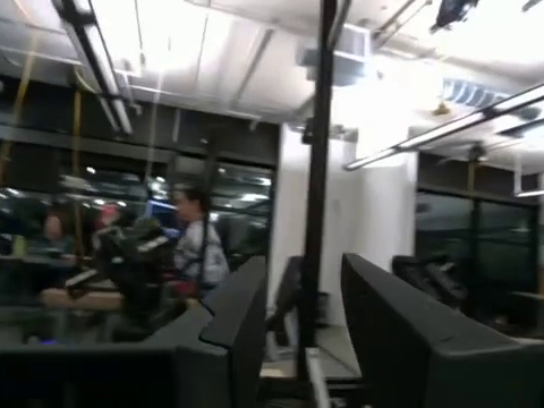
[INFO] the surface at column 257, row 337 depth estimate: 8.2 cm
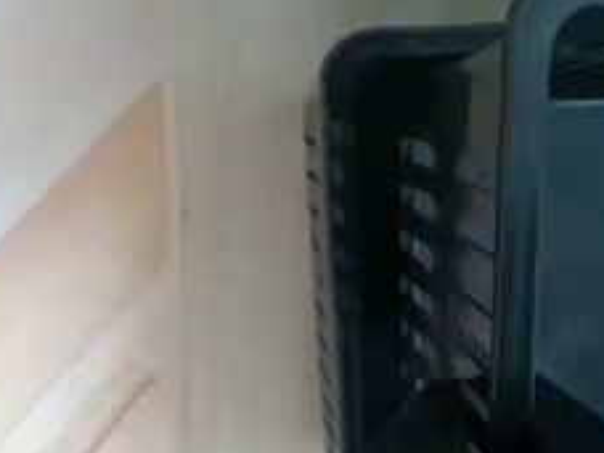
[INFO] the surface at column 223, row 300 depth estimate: 19.5 cm
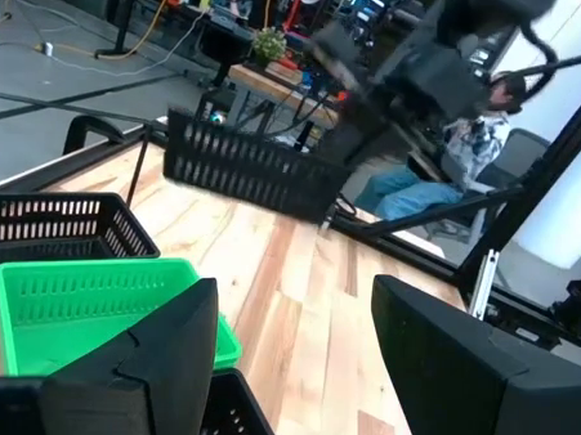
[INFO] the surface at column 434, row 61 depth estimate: 33.4 cm
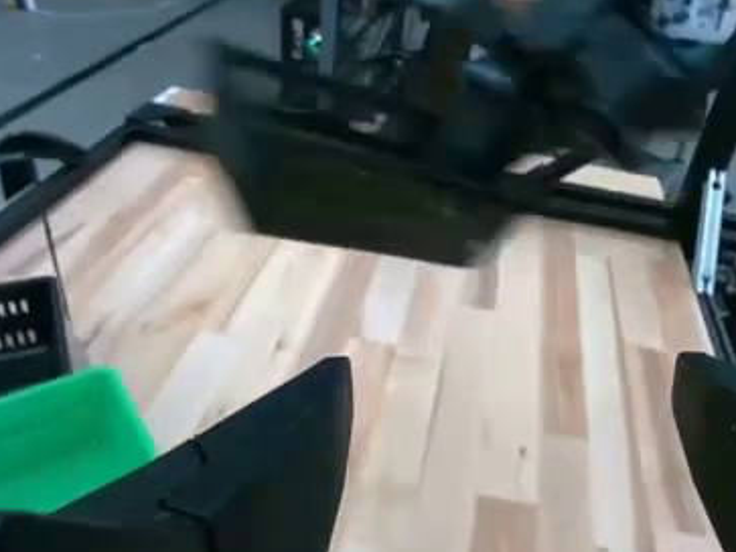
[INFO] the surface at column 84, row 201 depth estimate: 75.8 cm
